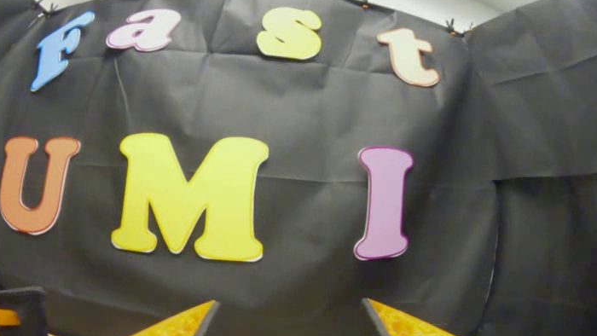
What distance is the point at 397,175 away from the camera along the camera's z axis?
28.06 inches

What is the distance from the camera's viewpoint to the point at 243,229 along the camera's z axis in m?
0.633

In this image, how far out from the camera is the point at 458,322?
625mm

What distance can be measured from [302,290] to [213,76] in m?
0.762

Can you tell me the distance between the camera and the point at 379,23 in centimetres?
103.3

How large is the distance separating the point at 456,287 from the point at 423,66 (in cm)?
90.9

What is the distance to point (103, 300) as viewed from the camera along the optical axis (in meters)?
0.481

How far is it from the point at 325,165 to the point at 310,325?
0.484 meters

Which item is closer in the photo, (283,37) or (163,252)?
(163,252)

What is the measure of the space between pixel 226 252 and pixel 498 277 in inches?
33.41

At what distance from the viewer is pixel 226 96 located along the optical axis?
2.566 ft

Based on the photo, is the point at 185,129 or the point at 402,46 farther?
the point at 402,46

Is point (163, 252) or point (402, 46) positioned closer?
point (163, 252)

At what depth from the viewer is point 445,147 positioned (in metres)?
0.809

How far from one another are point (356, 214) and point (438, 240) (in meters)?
0.287

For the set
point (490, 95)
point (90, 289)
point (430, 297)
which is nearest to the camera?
point (90, 289)

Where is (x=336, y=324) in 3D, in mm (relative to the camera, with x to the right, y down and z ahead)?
(103, 461, 601)

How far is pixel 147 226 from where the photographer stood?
0.587 metres

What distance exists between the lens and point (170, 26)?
34.32 inches

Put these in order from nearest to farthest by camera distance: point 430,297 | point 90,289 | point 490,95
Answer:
1. point 90,289
2. point 430,297
3. point 490,95

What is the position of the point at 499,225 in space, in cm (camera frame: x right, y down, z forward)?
(67.7, 19.8, 71.7)

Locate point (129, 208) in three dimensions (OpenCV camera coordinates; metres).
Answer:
(-0.430, 0.107, 0.592)

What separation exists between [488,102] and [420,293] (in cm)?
84.1
